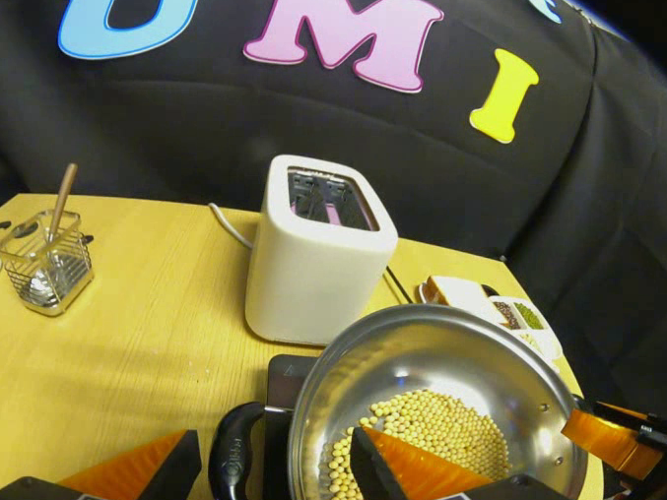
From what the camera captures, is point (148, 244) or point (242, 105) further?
point (242, 105)

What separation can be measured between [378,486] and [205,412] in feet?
0.72

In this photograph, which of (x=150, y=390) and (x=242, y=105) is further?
(x=242, y=105)

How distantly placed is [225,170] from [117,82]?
33.2 cm

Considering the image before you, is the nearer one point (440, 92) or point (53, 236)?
point (53, 236)

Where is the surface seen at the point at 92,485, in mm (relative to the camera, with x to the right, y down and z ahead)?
(-78, 87, 53)

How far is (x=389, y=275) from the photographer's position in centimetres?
50.8

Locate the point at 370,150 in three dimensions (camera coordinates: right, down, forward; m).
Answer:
(0.087, -0.248, 0.662)

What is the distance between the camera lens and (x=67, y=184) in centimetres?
28.2

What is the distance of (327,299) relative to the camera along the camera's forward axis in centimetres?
29.9

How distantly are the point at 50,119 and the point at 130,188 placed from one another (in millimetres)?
281

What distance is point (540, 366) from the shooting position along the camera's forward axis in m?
0.25

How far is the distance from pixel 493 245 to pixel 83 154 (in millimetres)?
1118

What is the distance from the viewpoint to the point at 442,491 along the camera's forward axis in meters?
0.07

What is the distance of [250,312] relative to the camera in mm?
323

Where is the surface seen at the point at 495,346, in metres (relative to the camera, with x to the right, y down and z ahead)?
(0.158, 0.096, 0.263)

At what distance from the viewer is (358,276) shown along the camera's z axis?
0.29m

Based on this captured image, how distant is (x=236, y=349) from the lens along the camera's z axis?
1.046 feet

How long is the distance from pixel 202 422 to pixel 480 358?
10.67 inches

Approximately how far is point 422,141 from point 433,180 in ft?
0.39

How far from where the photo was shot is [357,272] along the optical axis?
28.4 centimetres

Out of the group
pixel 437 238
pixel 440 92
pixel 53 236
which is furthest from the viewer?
pixel 437 238

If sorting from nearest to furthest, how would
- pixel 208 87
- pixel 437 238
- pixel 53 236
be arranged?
pixel 53 236
pixel 208 87
pixel 437 238
